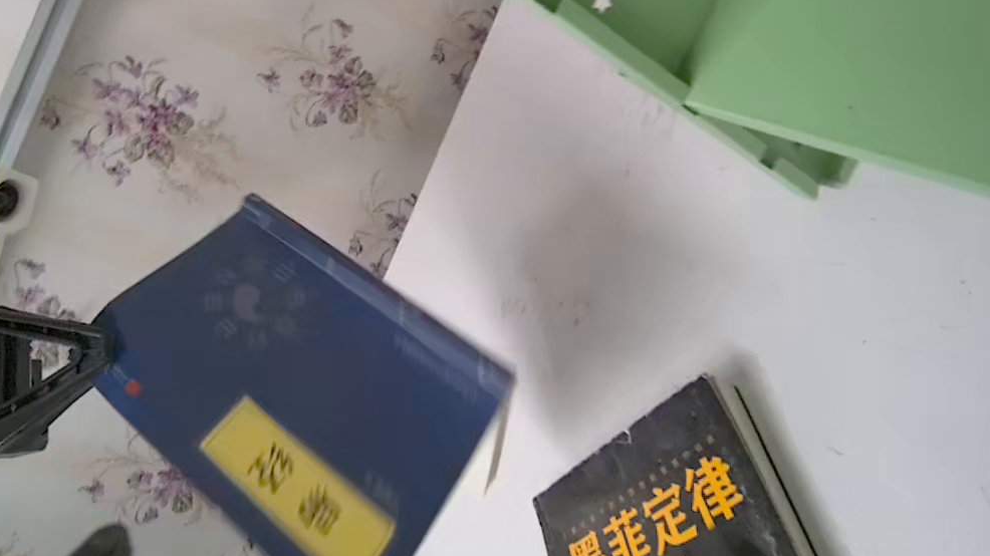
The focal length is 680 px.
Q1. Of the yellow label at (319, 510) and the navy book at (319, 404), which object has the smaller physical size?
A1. the yellow label

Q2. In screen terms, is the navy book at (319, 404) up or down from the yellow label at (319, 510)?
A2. up

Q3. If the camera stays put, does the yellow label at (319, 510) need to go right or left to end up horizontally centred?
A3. right

